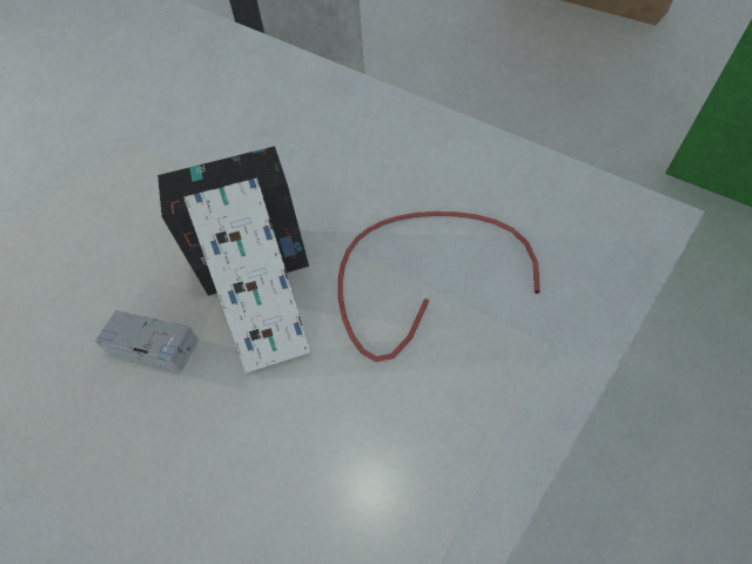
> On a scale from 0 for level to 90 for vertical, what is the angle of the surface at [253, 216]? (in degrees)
50
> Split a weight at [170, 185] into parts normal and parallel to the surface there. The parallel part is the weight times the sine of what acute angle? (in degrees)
0
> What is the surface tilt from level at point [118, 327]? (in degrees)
0
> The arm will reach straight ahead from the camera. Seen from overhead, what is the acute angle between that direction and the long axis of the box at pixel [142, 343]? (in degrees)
71
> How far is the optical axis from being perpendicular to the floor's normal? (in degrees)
54
